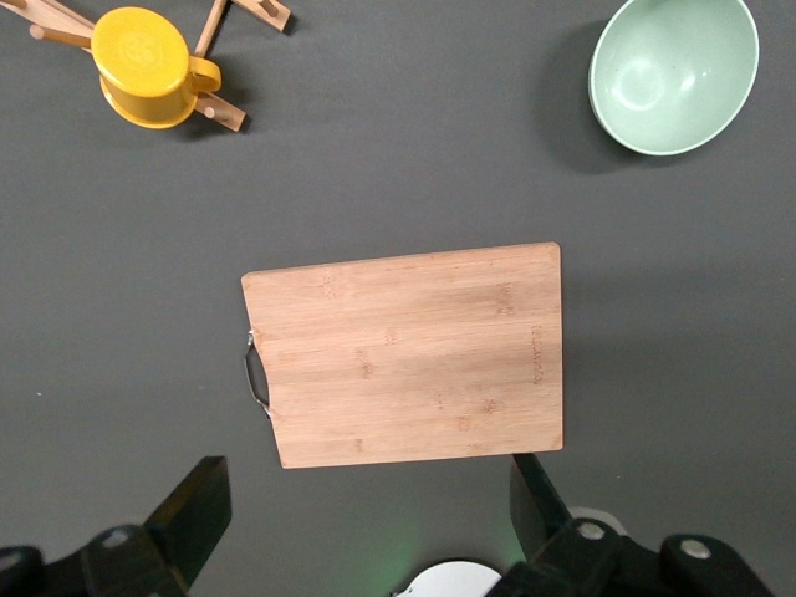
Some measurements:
the board seen at (404, 355) approach depth from the fingertips (cm):
35.9
the board seen at (404, 355) side-to-side offset from the fingertips (cm):
1.3 right
